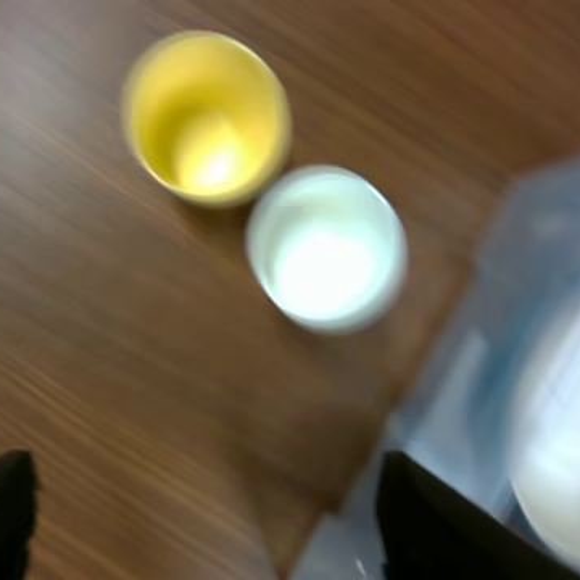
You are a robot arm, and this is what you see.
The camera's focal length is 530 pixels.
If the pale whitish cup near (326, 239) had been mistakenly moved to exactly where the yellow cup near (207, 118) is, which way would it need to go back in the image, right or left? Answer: right
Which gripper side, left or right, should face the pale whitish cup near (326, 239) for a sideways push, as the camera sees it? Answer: right
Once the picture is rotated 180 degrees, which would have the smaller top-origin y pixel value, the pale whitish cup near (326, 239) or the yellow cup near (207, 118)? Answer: the pale whitish cup
